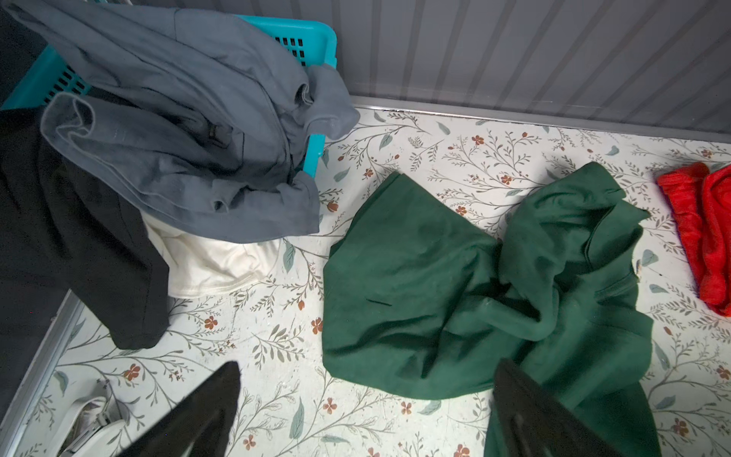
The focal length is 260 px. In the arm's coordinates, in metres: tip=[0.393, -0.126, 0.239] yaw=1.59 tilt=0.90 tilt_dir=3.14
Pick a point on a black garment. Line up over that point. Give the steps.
Black garment: at (72, 218)
Spot straight below the gripper: (358, 364)
Gap right in the picture: about -0.245 m
Gap up in the picture: about 0.110 m
Picture right, in the arm's axes = (cos(yaw), sin(yaw)) = (cos(1.59), sin(1.59)) = (-0.019, 1.000)
Picture up, in the arm's axes = (-sin(yaw), cos(yaw)) = (-1.000, -0.019)
Move = gap right * picture right + gap up * picture up = -0.245 * (-0.019, 1.000) + 0.110 * (-1.000, -0.019) = (-0.105, -0.247) m
New position = tip + move = (0.393, -0.126) + (-0.105, -0.247) = (0.288, -0.373) m
Distance to move = sqrt((-0.105)^2 + (-0.247)^2) = 0.268 m
Lined up before the move (within 0.02 m)? 0.268 >= 0.02, so no
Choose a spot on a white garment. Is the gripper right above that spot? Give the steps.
White garment: at (214, 267)
Spot straight below the gripper: (358, 364)
Gap right in the picture: about -0.179 m
Gap up in the picture: about 0.102 m
Picture right, in the arm's axes = (cos(yaw), sin(yaw)) = (cos(1.59), sin(1.59)) = (-0.019, 1.000)
Picture up, in the arm's axes = (-sin(yaw), cos(yaw)) = (-1.000, -0.019)
Move = gap right * picture right + gap up * picture up = -0.179 * (-0.019, 1.000) + 0.102 * (-1.000, -0.019) = (-0.099, -0.181) m
New position = tip + move = (0.393, -0.126) + (-0.099, -0.181) = (0.294, -0.307) m
Distance to move = sqrt((-0.099)^2 + (-0.181)^2) = 0.206 m
Lined up (within 0.02 m)? 0.206 >= 0.02, so no
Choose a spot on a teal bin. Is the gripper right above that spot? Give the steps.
Teal bin: at (308, 39)
Spot straight below the gripper: (358, 364)
Gap right in the picture: about -0.070 m
Gap up in the picture: about 0.375 m
Picture right, in the arm's axes = (cos(yaw), sin(yaw)) = (cos(1.59), sin(1.59)) = (-0.019, 1.000)
Picture up, in the arm's axes = (-sin(yaw), cos(yaw)) = (-1.000, -0.019)
Move = gap right * picture right + gap up * picture up = -0.070 * (-0.019, 1.000) + 0.375 * (-1.000, -0.019) = (-0.374, -0.077) m
New position = tip + move = (0.393, -0.126) + (-0.374, -0.077) = (0.019, -0.203) m
Distance to move = sqrt((-0.374)^2 + (-0.077)^2) = 0.382 m
Lined up (within 0.02 m)? 0.382 >= 0.02, so no
